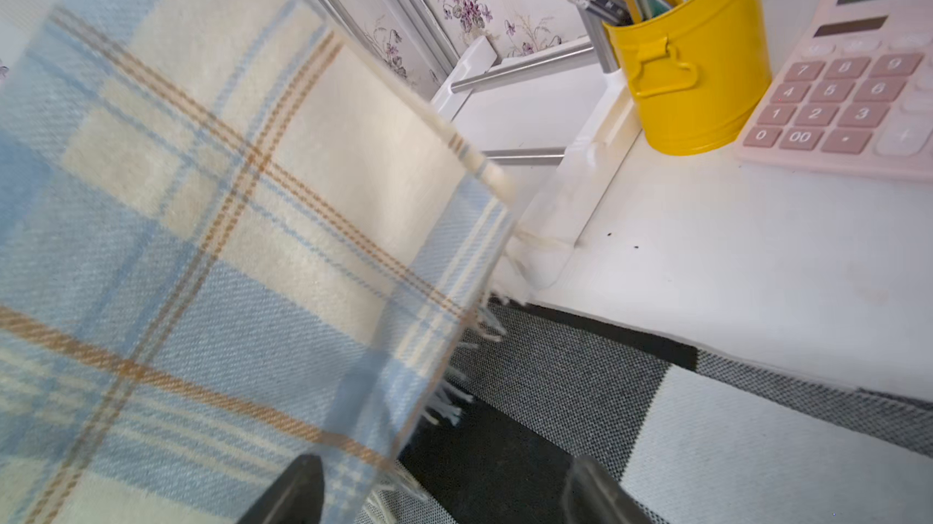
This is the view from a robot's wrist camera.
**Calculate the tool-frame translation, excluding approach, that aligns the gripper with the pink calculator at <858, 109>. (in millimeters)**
Right 255 mm / up 68 mm.

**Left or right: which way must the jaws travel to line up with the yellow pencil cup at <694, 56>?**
Right.

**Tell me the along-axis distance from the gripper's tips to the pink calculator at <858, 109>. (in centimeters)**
Approx. 17.9 cm.

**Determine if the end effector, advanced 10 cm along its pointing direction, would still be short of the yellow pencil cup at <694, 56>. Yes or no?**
Yes.

